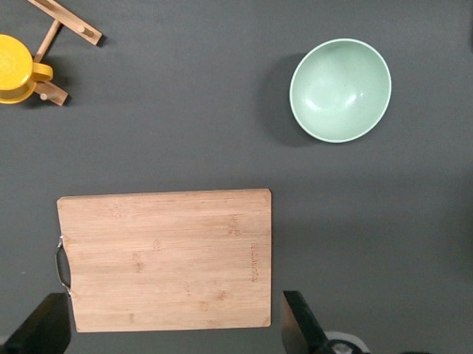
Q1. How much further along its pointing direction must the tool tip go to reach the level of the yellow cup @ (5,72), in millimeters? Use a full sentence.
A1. Along where the gripper points, the separation between its tips and the yellow cup @ (5,72) is 280 millimeters.

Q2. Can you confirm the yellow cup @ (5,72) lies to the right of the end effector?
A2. nope

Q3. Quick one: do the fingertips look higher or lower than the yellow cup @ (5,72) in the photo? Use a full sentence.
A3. The fingertips are lower in the photo.

